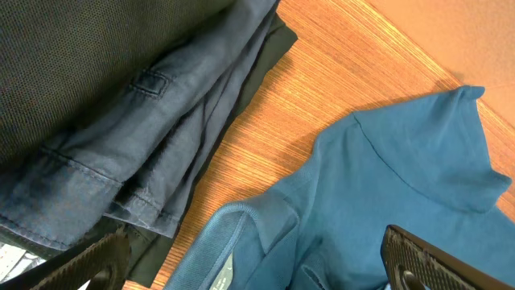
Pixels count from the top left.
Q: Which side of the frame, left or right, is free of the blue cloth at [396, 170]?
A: left
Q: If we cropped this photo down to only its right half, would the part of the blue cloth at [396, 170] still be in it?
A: yes
